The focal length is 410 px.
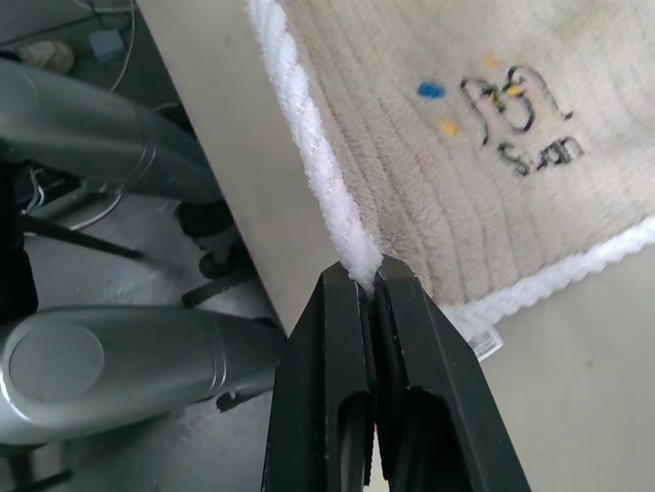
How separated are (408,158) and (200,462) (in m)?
0.90

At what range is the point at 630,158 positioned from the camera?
0.14 meters

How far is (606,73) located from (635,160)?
36 millimetres

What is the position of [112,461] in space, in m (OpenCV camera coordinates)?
(-0.447, 0.458, 0.844)

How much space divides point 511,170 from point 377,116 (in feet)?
0.16

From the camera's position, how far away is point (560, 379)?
0.15m

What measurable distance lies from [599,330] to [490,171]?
0.07 meters

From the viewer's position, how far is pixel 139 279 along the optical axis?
0.90m

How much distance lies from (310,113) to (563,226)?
0.10 m

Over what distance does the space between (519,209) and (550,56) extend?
0.07 meters

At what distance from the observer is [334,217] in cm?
8.9

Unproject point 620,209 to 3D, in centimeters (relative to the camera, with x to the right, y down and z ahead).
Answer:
(10.5, -1.3, 14.1)

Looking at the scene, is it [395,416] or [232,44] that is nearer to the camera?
[395,416]

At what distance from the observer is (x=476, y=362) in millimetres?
66

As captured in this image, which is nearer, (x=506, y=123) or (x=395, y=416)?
(x=395, y=416)

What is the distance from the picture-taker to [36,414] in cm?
27.7

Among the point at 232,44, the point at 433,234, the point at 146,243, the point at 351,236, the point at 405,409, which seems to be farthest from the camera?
the point at 146,243

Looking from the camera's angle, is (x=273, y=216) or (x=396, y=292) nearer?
(x=396, y=292)

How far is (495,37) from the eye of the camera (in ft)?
0.50

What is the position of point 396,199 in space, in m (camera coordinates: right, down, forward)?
(0.022, -0.014, 0.122)

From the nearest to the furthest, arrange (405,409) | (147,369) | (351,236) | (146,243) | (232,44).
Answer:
(405,409) < (351,236) < (232,44) < (147,369) < (146,243)

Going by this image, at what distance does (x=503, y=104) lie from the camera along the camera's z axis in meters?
0.14

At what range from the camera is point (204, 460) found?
0.83 metres
